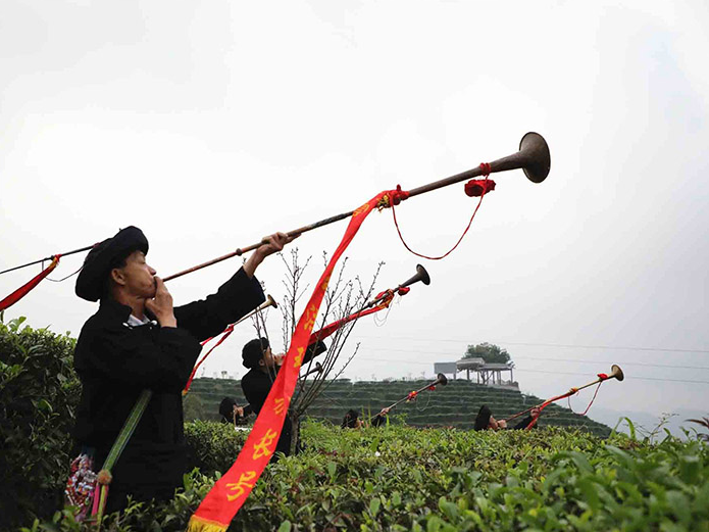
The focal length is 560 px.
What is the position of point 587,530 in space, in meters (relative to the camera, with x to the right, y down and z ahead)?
(0.47, 0.53, 1.13)

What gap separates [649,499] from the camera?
1.18 metres

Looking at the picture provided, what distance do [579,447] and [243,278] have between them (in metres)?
1.79

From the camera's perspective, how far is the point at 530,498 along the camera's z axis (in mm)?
1381

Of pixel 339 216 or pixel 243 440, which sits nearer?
pixel 339 216

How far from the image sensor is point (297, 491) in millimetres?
1939

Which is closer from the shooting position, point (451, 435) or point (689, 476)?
point (689, 476)

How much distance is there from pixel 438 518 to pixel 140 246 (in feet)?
5.46

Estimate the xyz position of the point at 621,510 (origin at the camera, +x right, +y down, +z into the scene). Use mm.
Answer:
(533, 487, 1119)

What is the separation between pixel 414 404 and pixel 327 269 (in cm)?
2452

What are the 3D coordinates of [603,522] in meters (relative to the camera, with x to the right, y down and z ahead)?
(0.51, 0.52, 1.14)

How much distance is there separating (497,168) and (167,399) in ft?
6.11

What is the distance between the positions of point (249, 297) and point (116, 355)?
2.34 feet

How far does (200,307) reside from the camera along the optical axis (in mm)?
2677

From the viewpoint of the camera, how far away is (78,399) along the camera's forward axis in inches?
136

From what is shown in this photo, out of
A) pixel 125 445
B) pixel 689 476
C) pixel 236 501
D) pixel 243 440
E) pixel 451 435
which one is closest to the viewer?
pixel 689 476

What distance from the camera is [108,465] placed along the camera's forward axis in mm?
2026

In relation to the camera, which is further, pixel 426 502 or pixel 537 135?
pixel 537 135

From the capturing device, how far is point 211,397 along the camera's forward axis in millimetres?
23579

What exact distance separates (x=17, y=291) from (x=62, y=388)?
1.58 meters

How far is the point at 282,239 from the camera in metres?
2.62

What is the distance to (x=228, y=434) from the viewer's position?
491cm

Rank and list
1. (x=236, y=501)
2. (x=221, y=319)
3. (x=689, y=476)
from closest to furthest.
1. (x=689, y=476)
2. (x=236, y=501)
3. (x=221, y=319)
